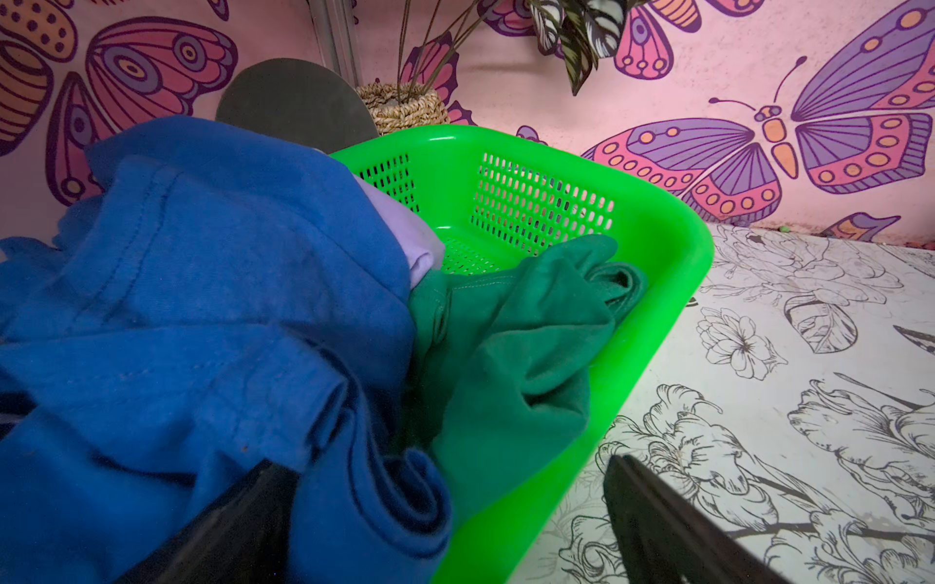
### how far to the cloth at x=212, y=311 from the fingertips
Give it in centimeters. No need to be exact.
approx. 9 cm

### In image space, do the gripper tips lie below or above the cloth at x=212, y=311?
below

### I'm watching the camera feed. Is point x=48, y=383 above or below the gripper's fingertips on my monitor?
above

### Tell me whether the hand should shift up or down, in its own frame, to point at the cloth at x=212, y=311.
up

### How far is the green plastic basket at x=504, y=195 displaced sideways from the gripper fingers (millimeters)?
right 50 mm

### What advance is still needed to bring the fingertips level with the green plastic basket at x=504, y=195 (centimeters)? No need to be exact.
approx. 26 cm

